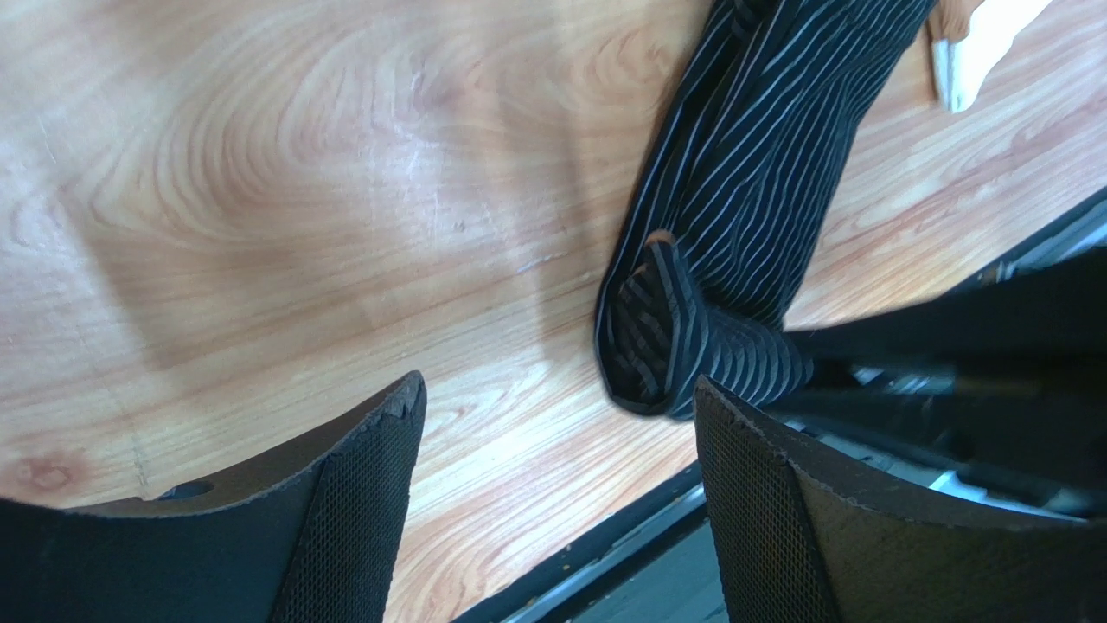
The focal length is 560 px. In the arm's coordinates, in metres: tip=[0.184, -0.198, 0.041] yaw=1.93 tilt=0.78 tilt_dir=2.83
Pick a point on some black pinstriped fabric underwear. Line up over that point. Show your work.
Black pinstriped fabric underwear: pixel (793, 59)
Where the gripper would land: (498, 346)
Gap right in the picture ~ 0.099 m
Gap up in the picture ~ 0.090 m
Picture right, in the arm's axes = (cos(yaw), sin(yaw)) = (cos(1.93), sin(1.93)) = (-0.352, 0.936)
Picture up, in the arm's axes = (-sin(yaw), cos(yaw)) = (-0.936, -0.352)
Move = gap right * picture right + gap up * picture up = 0.099 * (-0.352, 0.936) + 0.090 * (-0.936, -0.352) = (-0.119, 0.061) m
New position = tip + move = (0.184, -0.198) + (-0.119, 0.061) = (0.065, -0.137) m
Distance to move = sqrt((-0.119)**2 + 0.061**2) = 0.134 m
Lined up before the move (within 0.02 m)? 0.134 >= 0.02, so no
